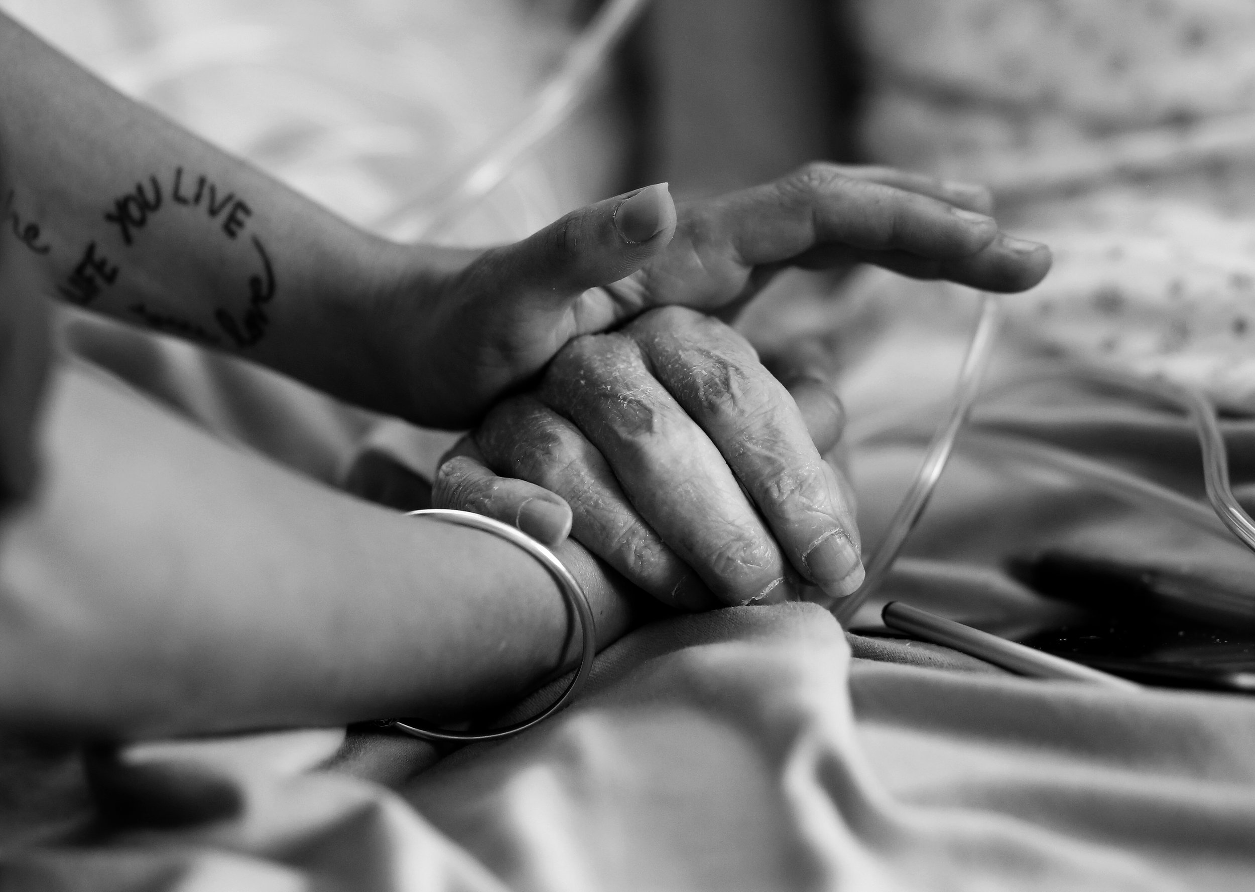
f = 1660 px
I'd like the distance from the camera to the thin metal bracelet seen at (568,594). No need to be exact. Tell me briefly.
Close to 48 cm.
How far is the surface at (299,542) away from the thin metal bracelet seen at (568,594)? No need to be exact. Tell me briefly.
~9 cm
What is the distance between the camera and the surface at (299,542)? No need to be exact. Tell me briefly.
43 cm from the camera.
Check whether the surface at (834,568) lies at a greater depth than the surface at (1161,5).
No
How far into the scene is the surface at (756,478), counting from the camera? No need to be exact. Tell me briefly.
About 50 cm.
